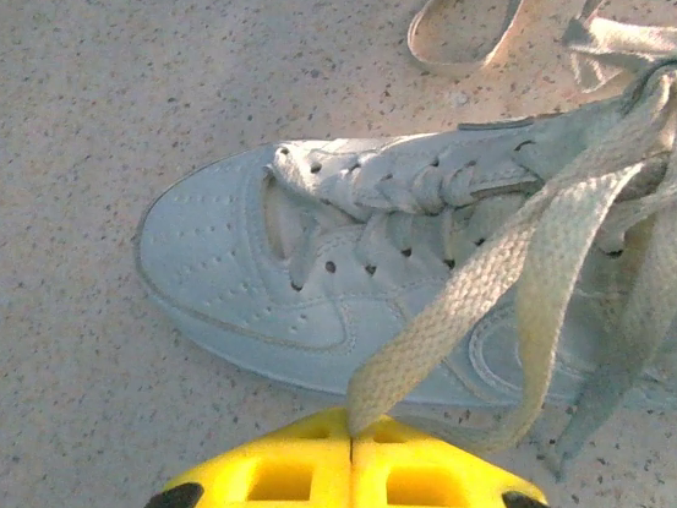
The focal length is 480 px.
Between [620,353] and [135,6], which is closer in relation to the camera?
[620,353]

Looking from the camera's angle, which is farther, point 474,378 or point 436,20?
point 436,20

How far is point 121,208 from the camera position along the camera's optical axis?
0.854ft

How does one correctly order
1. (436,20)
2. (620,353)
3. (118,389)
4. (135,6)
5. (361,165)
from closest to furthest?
1. (620,353)
2. (361,165)
3. (436,20)
4. (118,389)
5. (135,6)

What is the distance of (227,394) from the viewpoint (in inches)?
8.64

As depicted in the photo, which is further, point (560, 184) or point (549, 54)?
point (549, 54)

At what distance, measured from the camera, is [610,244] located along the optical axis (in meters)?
0.087

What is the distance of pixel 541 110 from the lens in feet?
0.634

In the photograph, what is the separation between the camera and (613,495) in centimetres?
16.1

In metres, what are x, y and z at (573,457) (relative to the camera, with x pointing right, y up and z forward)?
(0.082, -0.071, 0.162)

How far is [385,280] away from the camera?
0.132 meters

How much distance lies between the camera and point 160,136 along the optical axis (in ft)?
0.852

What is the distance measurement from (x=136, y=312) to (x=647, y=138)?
0.767ft

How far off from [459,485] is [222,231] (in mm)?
118

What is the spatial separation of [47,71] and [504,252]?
328 mm

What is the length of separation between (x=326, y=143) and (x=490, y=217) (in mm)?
70

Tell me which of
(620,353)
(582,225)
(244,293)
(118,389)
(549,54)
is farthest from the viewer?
(118,389)

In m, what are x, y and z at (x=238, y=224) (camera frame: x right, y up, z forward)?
(-0.032, 0.009, 0.156)

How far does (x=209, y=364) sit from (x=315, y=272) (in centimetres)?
11.0

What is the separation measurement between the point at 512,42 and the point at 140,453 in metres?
0.255

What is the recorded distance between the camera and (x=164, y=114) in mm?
262

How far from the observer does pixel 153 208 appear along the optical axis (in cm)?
18.9

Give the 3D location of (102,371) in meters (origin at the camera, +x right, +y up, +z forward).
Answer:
(-0.122, -0.061, 0.246)
